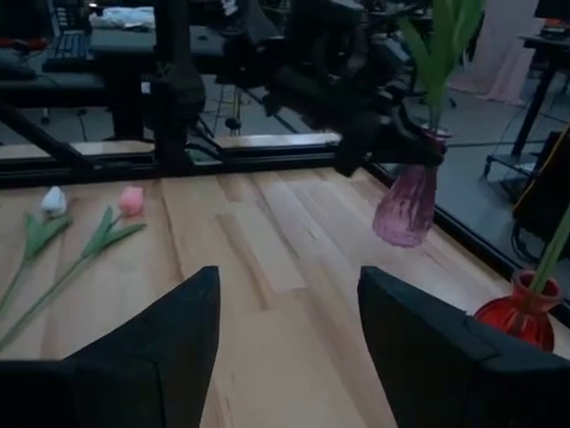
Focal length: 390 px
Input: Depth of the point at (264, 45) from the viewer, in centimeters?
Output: 43.2
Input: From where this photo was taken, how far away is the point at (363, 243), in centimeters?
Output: 53.3
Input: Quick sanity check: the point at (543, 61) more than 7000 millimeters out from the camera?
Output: Nope
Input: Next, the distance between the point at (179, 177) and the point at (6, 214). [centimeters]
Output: 25.4
